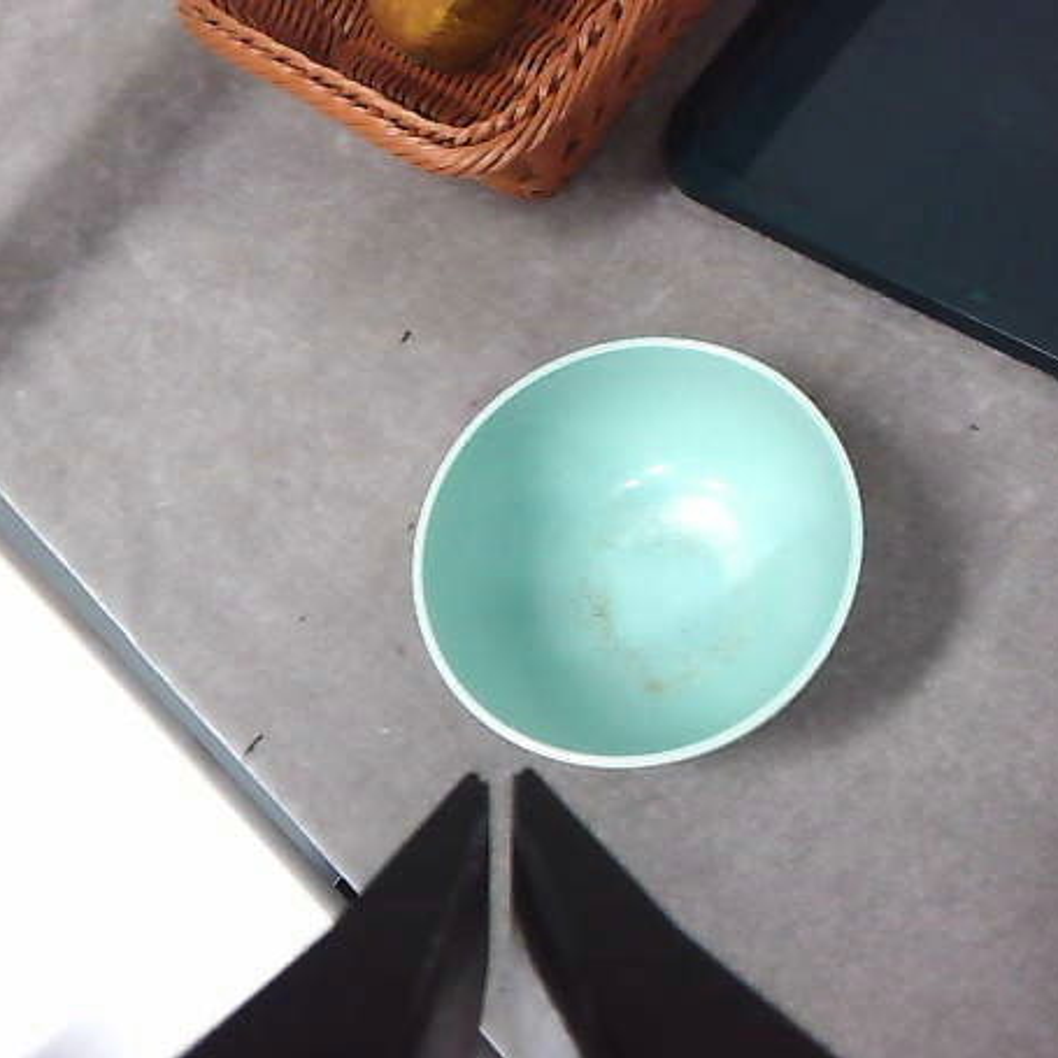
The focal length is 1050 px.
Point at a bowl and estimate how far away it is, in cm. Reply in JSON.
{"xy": [640, 535], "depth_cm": 33.4}
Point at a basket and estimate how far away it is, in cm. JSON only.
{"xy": [515, 126], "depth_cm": 32.8}
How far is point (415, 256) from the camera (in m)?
0.405
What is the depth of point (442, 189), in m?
0.411
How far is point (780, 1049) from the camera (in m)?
0.070
